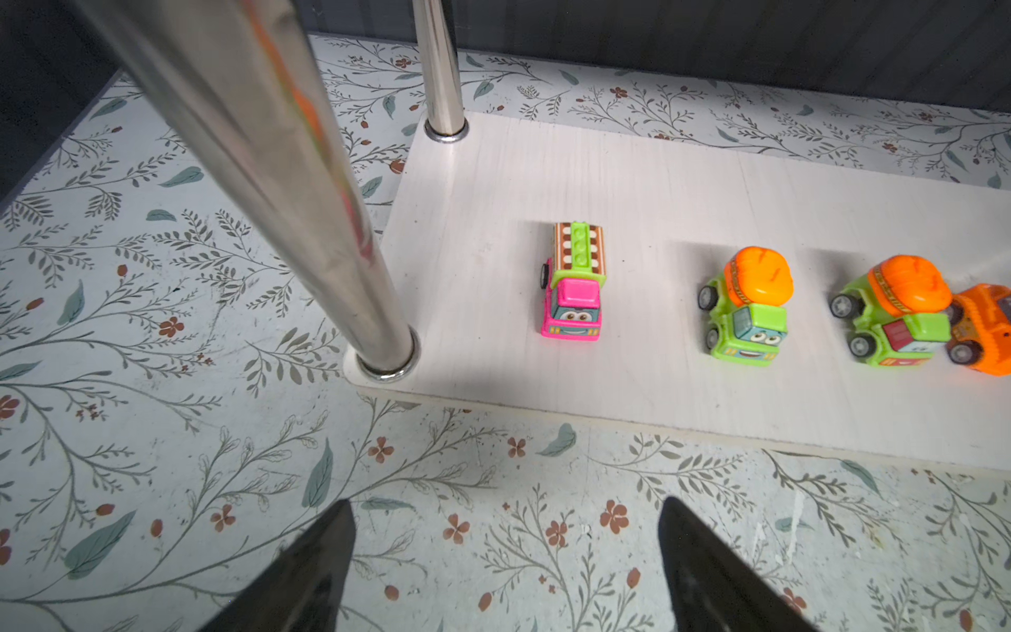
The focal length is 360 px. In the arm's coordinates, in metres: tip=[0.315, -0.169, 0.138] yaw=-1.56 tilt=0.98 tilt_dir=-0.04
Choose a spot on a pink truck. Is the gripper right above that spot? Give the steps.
Pink truck: at (574, 273)
Spot straight below the gripper: (485, 525)
Error right in the picture ≈ 0.035 m
Error up in the picture ≈ 0.096 m
Picture right, in the arm's axes = (cos(yaw), sin(yaw)) = (cos(-1.56), sin(-1.56)) = (0.011, -1.000)
Picture up, in the arm's axes = (-sin(yaw), cos(yaw)) = (1.000, 0.011)
Move = error right × picture right + error up × picture up = 0.035 × (0.011, -1.000) + 0.096 × (1.000, 0.011) = (0.096, -0.034) m
Goal = tip + move = (0.315, -0.169) + (0.096, -0.034) = (0.411, -0.203) m
Distance to move = √(0.096² + (-0.034)²) = 0.102 m
Lined up (within 0.02 m)? 0.102 ≥ 0.02, so no
